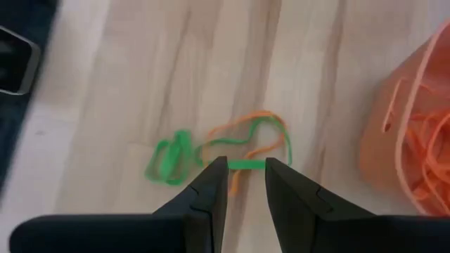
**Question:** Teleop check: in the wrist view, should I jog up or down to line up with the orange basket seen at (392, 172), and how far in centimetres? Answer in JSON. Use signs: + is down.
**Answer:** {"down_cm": 0.4}

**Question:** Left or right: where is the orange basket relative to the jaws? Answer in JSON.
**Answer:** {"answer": "right"}

